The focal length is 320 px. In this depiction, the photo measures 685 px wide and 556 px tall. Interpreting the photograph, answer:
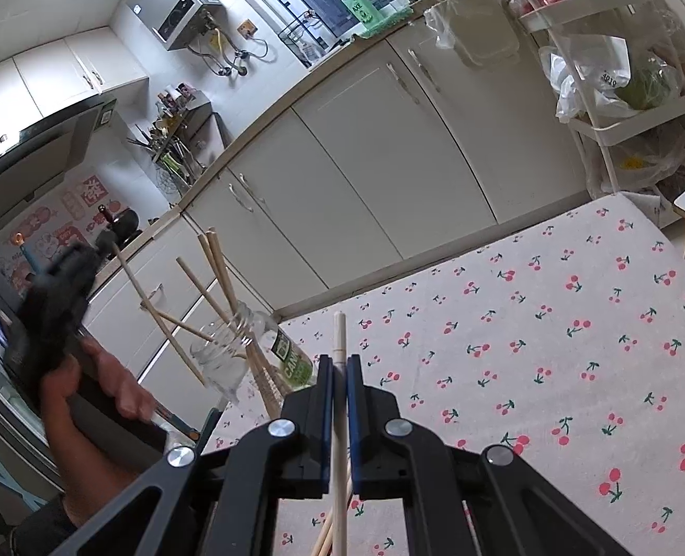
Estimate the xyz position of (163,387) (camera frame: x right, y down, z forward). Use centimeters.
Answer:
(-66.2, 39.8, 101.0)

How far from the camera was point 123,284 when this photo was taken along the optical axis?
102.0cm

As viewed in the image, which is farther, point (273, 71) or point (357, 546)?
point (273, 71)

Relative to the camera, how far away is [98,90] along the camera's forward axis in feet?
3.742

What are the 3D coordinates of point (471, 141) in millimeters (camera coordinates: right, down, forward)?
(357, -380, 788)

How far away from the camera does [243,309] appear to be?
25.3cm

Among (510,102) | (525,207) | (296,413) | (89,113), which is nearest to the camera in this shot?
(296,413)

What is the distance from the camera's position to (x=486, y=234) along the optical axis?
960 millimetres

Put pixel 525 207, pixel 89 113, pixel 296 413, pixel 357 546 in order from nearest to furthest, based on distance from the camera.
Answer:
pixel 296 413 < pixel 357 546 < pixel 525 207 < pixel 89 113

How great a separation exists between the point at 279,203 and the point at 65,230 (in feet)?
4.137

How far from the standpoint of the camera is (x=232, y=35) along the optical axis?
1198 millimetres

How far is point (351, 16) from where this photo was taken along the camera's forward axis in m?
1.090

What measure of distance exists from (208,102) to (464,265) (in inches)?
67.60

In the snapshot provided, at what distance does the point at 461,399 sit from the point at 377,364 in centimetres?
9.6

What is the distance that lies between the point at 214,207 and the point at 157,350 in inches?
24.69

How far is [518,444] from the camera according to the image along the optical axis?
14.3 centimetres

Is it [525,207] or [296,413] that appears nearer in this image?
[296,413]

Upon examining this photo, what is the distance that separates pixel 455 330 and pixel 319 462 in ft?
0.656

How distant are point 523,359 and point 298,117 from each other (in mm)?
943

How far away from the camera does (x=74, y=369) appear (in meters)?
0.171

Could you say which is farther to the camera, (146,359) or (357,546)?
(146,359)

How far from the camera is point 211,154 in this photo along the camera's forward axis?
1583 millimetres

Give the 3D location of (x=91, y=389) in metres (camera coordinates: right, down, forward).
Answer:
(-0.191, 0.083, 0.179)
